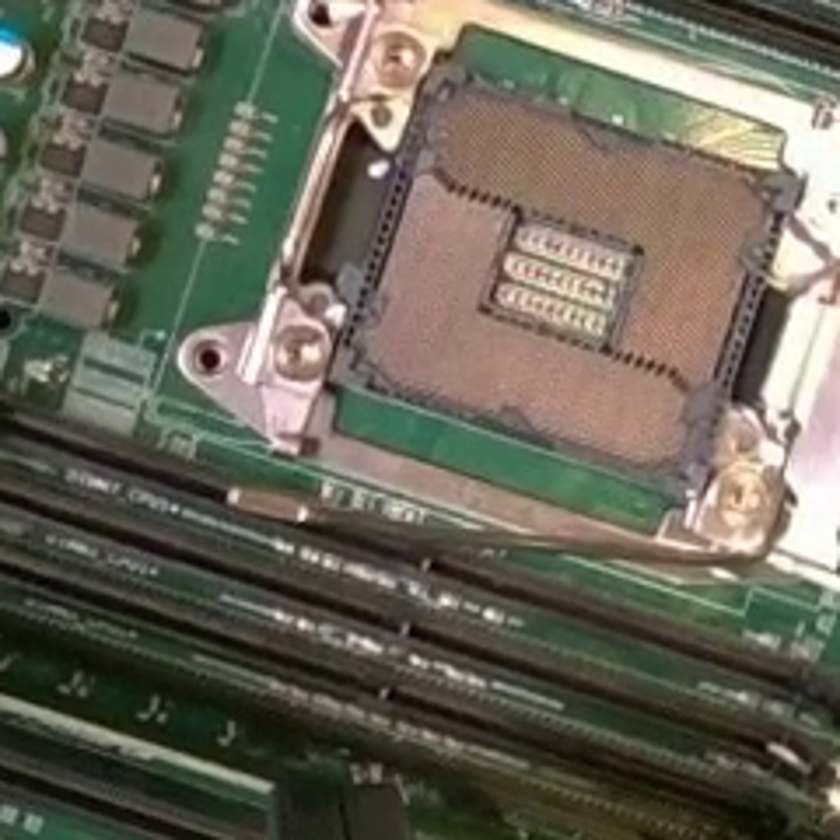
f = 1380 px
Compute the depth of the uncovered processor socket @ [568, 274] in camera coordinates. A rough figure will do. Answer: 21 cm from the camera.
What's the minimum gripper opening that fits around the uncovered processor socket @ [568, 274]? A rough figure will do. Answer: About 6 cm across.
